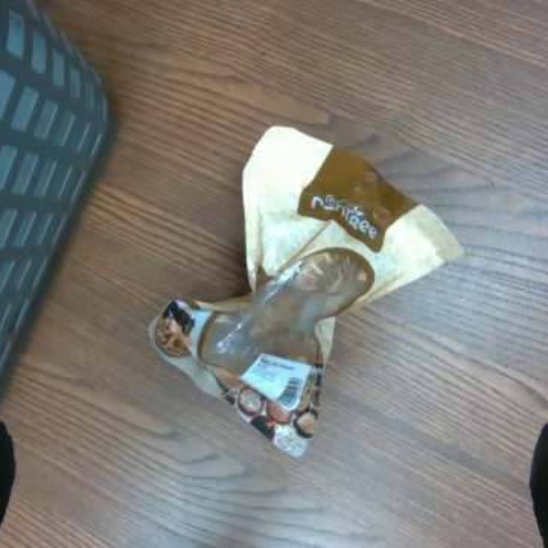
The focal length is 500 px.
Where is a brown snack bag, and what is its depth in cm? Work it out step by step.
Pixel: (344, 241)
Endpoints: (208, 394), (378, 173)
Size in pixels = √((378 − 208)² + (394 − 173)²) = 279 px
Actual size ≈ 19.4 cm
Distance = focal length × actual size / size in pixels = 500 × 19.4 / 279 = 34.8 cm
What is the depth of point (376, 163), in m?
0.379
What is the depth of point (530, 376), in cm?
36.6
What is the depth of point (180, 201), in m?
0.405
